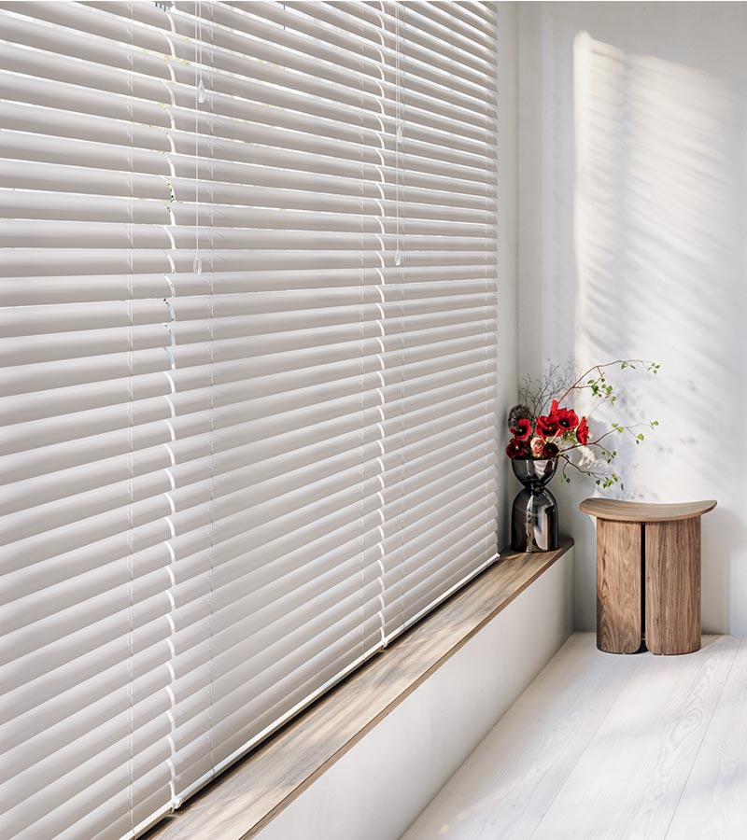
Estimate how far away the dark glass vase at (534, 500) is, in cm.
361.3
